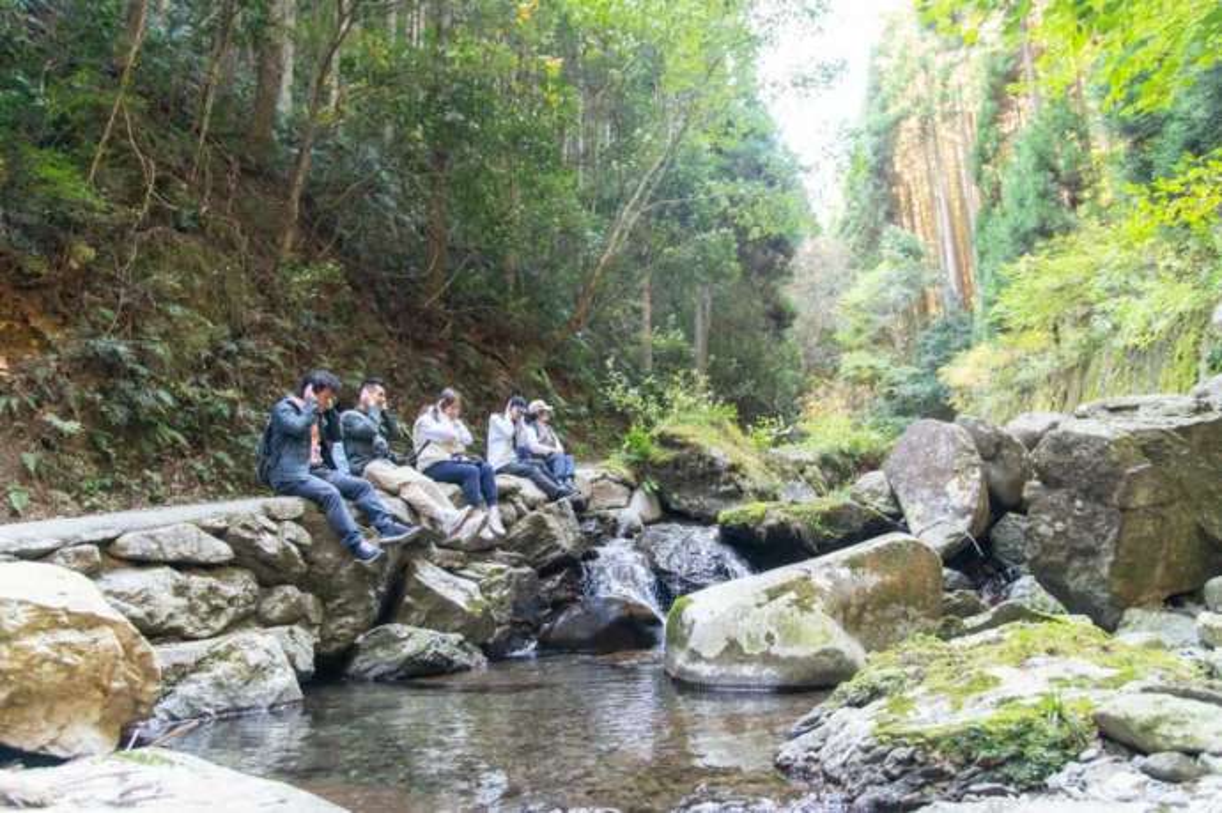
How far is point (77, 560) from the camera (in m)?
6.137
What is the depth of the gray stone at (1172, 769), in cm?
316.4
